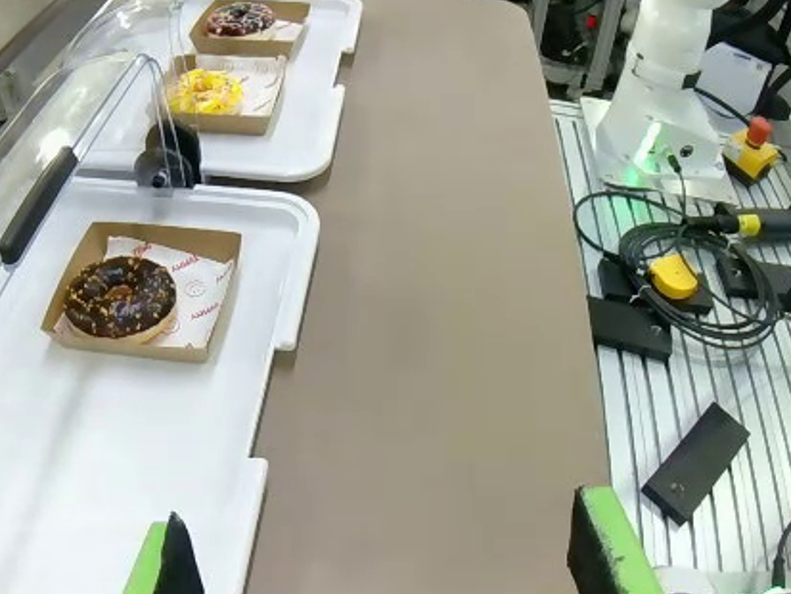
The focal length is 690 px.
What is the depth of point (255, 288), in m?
0.591
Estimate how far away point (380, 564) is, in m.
0.443
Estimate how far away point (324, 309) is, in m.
0.586
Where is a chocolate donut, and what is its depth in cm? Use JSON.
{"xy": [123, 297], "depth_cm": 55.0}
